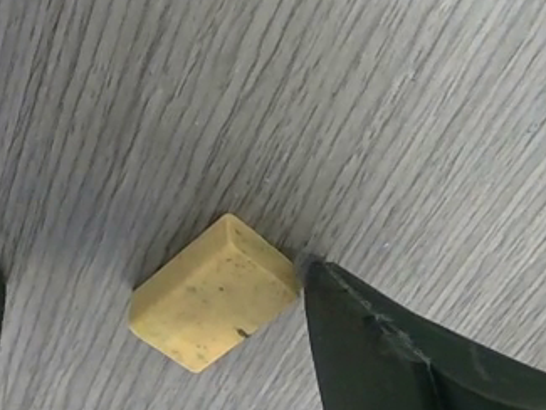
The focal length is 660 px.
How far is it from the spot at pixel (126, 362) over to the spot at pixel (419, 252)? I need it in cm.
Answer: 7.6 cm
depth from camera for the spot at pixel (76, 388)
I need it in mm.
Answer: 168 mm
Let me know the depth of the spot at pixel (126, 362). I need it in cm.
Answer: 16.5 cm
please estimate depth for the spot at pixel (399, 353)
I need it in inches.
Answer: 3.8 in
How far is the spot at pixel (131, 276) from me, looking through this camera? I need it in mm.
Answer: 150 mm
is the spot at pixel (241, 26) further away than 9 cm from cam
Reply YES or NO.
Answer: YES
